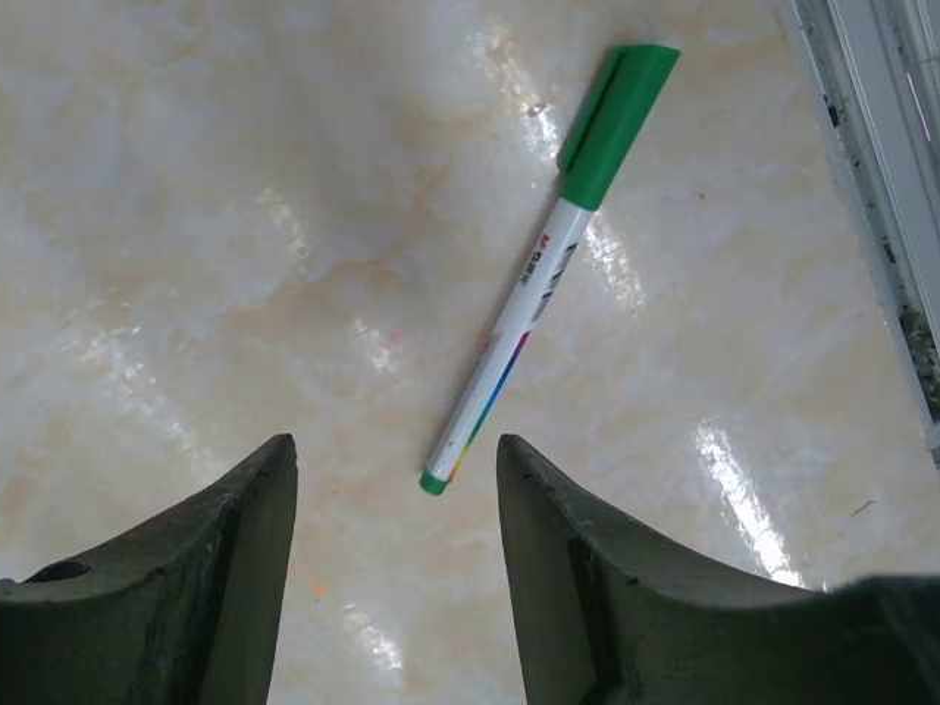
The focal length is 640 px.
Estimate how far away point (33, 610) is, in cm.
4.4
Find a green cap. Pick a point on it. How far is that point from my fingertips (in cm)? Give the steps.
Where the fingertips would meet: pixel (397, 444), depth: about 14.9 cm
Green cap: pixel (636, 66), depth: about 15.3 cm
Ahead = object depth - fingertip depth = 15.3 - 14.9 = 0.4 cm
Right of the fingertips: about 5.8 cm
Down from the fingertips: about -9.1 cm
Total distance = sqrt(ahead^2 + right^2 + down^2) = sqrt(0.4^2 + 5.8^2 + (-9.1)^2) = 10.8 cm
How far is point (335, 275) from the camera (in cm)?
18.4
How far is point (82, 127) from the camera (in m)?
0.17
